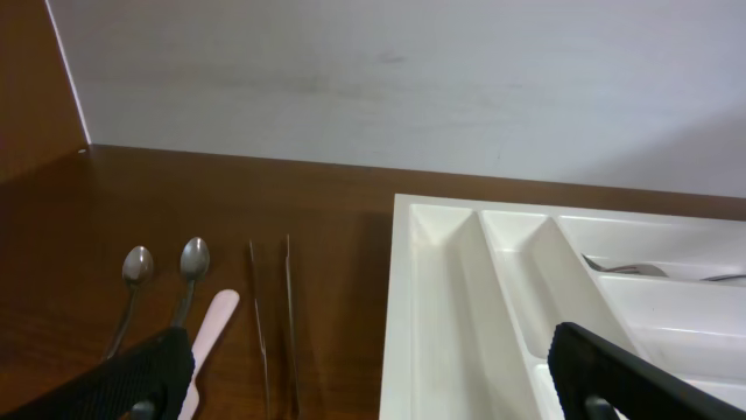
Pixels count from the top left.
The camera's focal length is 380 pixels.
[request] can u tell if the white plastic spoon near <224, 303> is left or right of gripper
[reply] Should be left.
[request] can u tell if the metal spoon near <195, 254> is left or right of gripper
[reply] Should be left.
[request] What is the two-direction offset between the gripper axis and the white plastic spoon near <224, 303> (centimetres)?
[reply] Go 13 cm left and 15 cm down.
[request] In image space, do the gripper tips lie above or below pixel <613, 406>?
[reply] In the photo, the gripper tips are above pixel <613, 406>.
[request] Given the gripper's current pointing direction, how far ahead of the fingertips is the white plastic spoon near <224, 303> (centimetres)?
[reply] Around 19 cm forward.
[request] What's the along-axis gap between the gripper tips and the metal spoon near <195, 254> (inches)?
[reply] The metal spoon near <195, 254>: 10 in.
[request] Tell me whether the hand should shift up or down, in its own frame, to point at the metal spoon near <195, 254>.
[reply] It's down in the gripper's frame.
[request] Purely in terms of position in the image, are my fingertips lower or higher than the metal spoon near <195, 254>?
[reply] The fingertips are lower in the image.
